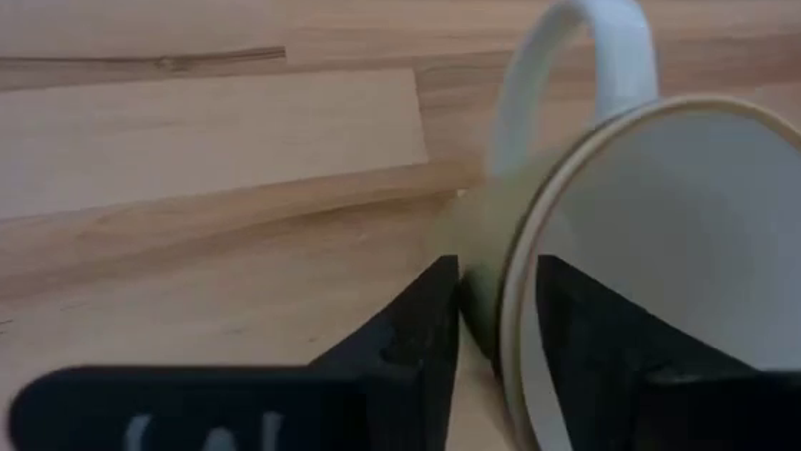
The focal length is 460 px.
How big is the sideways gap from the hand to the handle @ (545, 40), and which way (millimetres)? No need to be exact. Answer in a sentence.
It comes to 16 mm right.
Tell me the sideways offset of the mug relative to the end effector. Report lengths in millimetres. No need to be exact. Answer in a sentence.
It comes to 54 mm right.
Along the line the hand is pointing, how far ahead of the fingertips does the handle @ (545, 40) lie (millimetres)? No need to be exact. Tell me briefly.
Looks like 54 mm.
How far is the mug in front of your fingers, counting only the gripper's forward direction (millimetres)? No need to be exact. Answer in a sentence.
The mug is 25 mm ahead.
